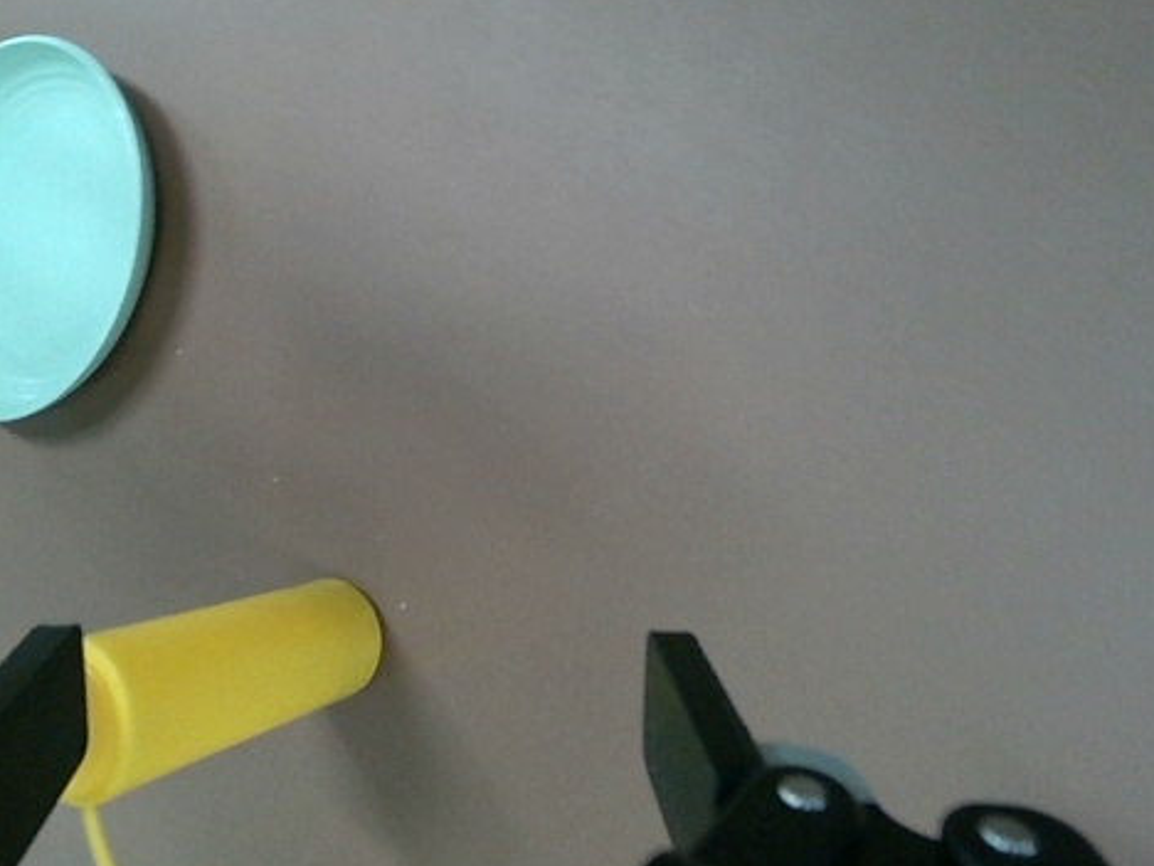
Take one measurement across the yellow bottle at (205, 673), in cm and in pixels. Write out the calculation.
Actual span ≈ 4.6 cm
Edges: (180, 614), (236, 743)
Span in the image = √((236 − 180)² + (743 − 614)²) = 141 px
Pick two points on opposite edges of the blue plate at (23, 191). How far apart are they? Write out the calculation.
Actual span ≈ 19.7 cm
Edges: (19, 38), (19, 418)
Span in the image = 418 − 38 = 380 px
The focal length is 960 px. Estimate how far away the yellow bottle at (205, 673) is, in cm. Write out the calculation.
Distance = focal length × actual span ÷ span in the image = 960 × 4.6 ÷ 141 = 31.3 cm
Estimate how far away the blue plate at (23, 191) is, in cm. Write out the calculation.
Distance = focal length × actual span ÷ span in the image = 960 × 19.7 ÷ 380 = 49.8 cm
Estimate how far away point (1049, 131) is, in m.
0.286
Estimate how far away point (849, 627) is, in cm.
29.9
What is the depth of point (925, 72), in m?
0.304
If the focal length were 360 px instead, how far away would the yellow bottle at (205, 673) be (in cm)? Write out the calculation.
Distance = focal length × actual span ÷ span in the image = 360 × 4.6 ÷ 141 = 11.7 cm
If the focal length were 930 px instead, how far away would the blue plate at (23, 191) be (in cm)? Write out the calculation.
Distance = focal length × actual span ÷ span in the image = 930 × 19.7 ÷ 380 = 48.2 cm
